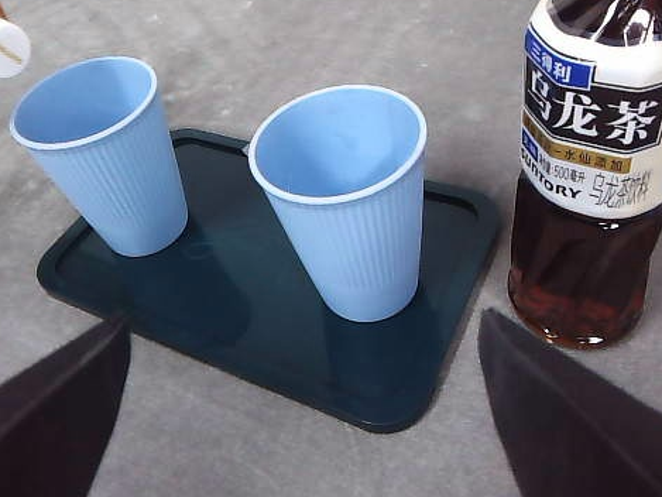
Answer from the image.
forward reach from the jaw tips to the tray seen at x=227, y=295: 22.1 centimeters
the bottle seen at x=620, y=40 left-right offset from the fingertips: 9.9 centimeters to the right
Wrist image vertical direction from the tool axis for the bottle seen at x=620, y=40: up
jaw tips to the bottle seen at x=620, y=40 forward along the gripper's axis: 10.0 centimeters
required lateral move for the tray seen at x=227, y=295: left
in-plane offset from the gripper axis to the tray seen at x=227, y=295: 4.5 centimeters to the left; 12.7 centimeters down
